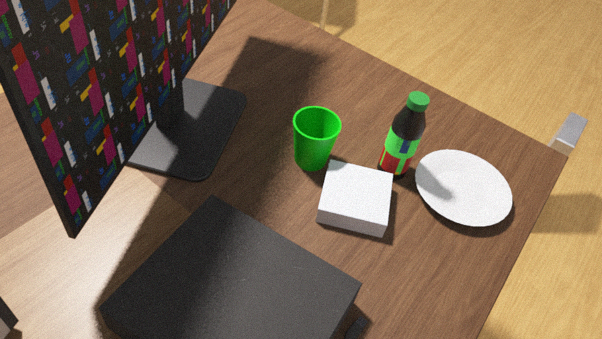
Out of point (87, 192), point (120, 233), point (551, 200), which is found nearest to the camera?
point (87, 192)

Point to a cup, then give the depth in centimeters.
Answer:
(314,127), 77.2 centimeters

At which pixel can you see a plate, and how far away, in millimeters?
(463, 187), 779 millimeters

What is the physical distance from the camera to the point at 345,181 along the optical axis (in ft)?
2.363

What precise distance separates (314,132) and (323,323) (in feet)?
1.080

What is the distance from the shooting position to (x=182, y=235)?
602 mm

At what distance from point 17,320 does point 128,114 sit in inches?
10.50

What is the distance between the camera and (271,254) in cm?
59.9

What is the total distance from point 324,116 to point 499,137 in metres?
0.349

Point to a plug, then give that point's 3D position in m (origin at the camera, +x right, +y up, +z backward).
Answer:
[355, 329], at (0.068, -0.198, -0.596)

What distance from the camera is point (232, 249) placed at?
597 millimetres

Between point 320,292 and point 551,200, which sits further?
point 551,200

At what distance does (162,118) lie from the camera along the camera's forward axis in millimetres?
761

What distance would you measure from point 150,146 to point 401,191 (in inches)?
15.76

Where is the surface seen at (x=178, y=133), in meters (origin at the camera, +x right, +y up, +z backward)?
(-0.198, 0.058, -0.776)

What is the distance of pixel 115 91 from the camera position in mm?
544

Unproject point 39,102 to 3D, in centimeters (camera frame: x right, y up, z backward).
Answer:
(-22.7, 5.8, -41.8)

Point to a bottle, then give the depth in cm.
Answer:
(404,136), 70.4 cm

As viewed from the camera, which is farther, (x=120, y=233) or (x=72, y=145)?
(x=120, y=233)

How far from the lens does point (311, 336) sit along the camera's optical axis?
53.6cm

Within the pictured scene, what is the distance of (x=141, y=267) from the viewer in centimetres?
56.7
